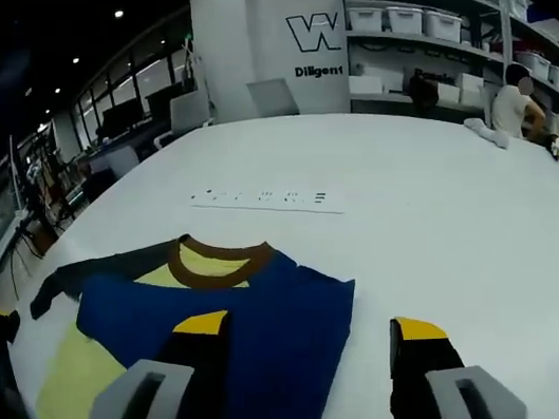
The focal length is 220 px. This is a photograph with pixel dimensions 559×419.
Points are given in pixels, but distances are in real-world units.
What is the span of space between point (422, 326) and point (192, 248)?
260 millimetres

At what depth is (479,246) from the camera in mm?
183

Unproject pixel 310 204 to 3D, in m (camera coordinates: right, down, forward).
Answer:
(0.043, -0.007, 0.310)

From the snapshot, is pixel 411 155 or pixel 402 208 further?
pixel 411 155

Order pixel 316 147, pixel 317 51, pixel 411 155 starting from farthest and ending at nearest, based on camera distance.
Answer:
pixel 317 51, pixel 316 147, pixel 411 155

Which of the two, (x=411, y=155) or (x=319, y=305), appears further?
(x=411, y=155)

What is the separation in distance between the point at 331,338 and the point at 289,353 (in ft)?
0.11

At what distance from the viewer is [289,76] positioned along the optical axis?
2.14 metres

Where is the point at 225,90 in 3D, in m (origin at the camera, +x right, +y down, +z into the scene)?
(-0.610, -1.283, 2.118)

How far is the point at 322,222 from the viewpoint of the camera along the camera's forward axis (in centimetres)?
27.4

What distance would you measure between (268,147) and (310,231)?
342 millimetres

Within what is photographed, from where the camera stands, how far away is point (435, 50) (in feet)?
4.71

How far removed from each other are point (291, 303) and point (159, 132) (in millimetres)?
2315

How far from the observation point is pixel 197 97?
6.453ft

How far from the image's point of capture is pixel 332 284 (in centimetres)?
17.6

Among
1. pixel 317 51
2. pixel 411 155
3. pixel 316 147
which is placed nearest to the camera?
pixel 411 155

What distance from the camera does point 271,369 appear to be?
0.417ft

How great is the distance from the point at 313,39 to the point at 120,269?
8.258 ft

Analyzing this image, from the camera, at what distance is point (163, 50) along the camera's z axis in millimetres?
2628

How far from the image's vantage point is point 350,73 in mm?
1691

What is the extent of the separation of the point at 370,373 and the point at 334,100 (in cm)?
247.1

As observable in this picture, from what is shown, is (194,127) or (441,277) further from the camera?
(194,127)

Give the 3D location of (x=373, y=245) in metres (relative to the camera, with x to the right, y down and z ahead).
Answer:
(0.102, 0.039, 0.227)
